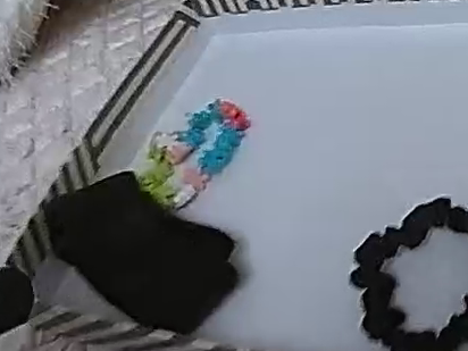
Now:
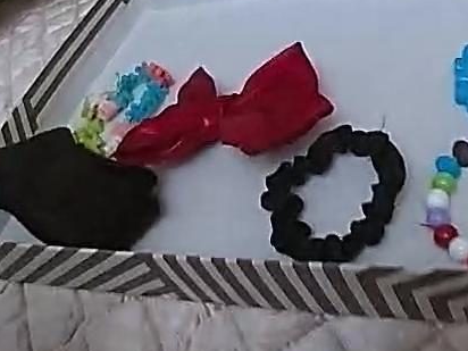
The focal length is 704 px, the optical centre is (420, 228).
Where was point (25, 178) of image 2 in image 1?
[88, 230]
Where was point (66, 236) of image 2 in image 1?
[135, 302]
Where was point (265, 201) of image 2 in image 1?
[354, 279]
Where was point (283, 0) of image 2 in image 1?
[369, 36]
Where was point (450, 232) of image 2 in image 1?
out of view
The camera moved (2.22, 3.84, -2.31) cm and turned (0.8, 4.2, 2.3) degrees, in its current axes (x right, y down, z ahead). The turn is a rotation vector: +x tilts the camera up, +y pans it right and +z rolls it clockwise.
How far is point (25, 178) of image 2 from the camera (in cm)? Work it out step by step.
Match in image 1: (88, 230)
Lens distortion: too large to triangulate
Depth by eye ≈ 31.2 cm
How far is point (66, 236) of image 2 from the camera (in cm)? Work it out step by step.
Match in image 1: (135, 302)
Lens distortion: too large to triangulate
Depth by eye ≈ 29.5 cm
